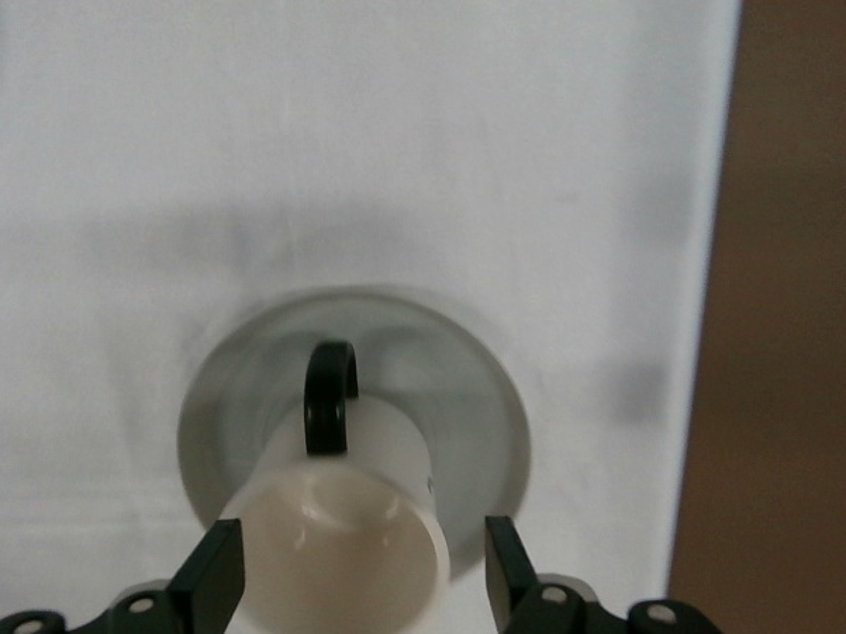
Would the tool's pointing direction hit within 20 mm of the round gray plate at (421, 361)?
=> no
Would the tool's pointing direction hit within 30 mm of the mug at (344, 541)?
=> no
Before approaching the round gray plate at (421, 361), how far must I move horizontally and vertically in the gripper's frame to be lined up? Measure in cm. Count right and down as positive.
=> 2.2, -3.8
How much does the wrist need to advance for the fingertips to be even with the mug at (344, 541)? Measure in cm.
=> 9.8
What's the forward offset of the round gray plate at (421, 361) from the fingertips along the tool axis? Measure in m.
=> 0.100
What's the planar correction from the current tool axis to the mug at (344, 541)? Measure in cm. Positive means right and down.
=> -1.5, 5.1
